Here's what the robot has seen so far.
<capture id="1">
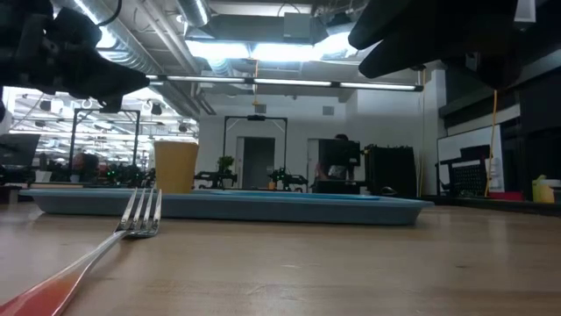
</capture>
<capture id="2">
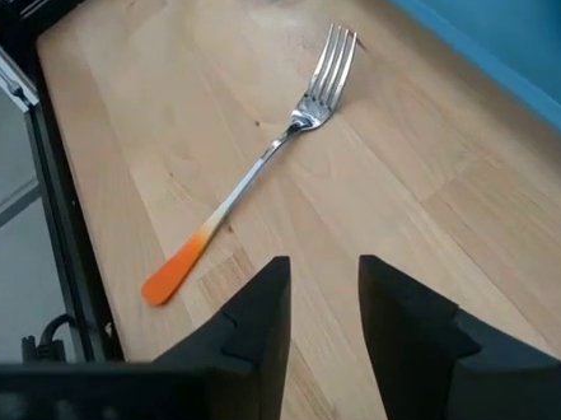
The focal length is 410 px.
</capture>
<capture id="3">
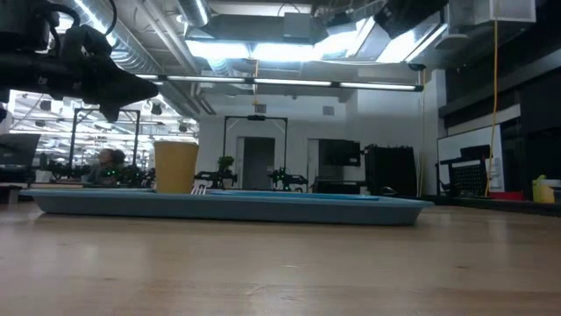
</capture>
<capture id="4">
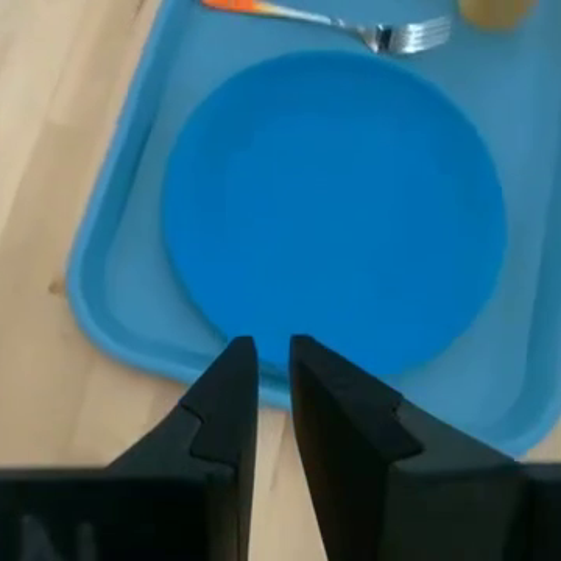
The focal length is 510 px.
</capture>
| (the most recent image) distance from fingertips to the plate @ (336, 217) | 28.8 cm |
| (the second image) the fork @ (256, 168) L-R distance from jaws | Left by 3.5 cm |
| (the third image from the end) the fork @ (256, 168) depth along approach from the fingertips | 15.6 cm |
